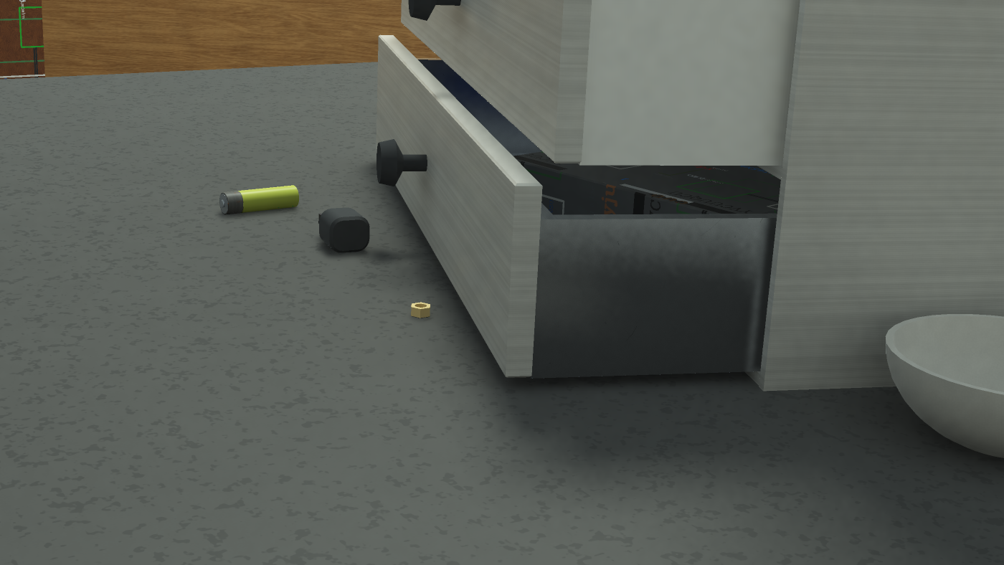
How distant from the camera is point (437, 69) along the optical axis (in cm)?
105.3

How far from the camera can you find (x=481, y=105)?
1069 mm

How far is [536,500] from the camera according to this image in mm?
527

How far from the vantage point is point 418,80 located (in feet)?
2.83

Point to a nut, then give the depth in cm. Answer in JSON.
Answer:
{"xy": [420, 310], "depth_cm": 72.1}

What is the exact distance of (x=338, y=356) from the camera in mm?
664

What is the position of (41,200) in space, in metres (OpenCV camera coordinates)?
(-0.298, -0.053, 0.915)

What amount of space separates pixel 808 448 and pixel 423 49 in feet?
13.05

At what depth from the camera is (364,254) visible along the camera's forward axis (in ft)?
2.72

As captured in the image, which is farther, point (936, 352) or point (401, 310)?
point (401, 310)

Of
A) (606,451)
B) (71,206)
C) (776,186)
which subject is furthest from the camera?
(71,206)

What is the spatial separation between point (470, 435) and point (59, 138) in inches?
25.09

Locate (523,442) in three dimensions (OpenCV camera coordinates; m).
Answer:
(0.009, 0.065, 0.578)

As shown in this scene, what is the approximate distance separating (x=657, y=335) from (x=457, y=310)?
0.14 m

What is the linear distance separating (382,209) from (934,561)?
51.6cm

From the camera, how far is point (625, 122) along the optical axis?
1.988 feet

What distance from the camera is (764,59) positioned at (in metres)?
0.61

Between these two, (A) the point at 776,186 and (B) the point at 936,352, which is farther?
(A) the point at 776,186
